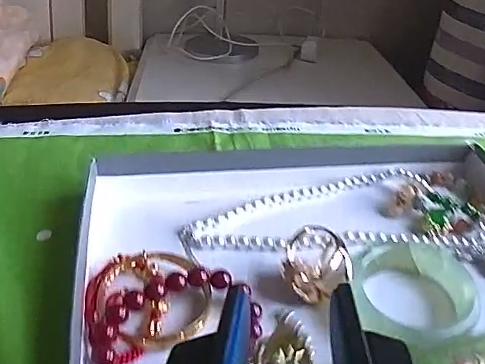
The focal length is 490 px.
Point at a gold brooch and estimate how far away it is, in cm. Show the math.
Pixel: (316, 266)
Opposite edges: (290, 287), (339, 237)
Size in the image = √((339 − 290)² + (287 − 237)²) = 70 px
True size ≈ 3.7 cm
Distance from the camera = focal length × true size ÷ size in the image = 490 × 3.7 ÷ 70 = 25.9 cm
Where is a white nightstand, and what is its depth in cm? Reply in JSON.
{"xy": [277, 73], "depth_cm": 87.8}
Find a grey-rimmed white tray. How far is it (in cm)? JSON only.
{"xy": [84, 262], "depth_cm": 23.7}
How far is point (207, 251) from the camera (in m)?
0.280
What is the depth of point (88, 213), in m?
0.264
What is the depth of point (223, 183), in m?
0.324
